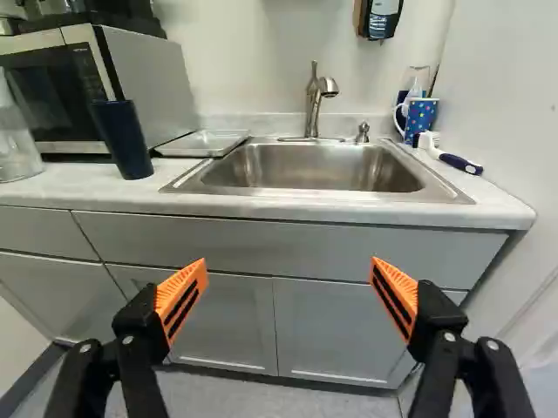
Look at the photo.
| the dotted blue mug z distance from camera | 24.6 inches |
| measured depth of the brush | 18.8 inches |
| real length of the tall dark blue cup | 6.2 inches |
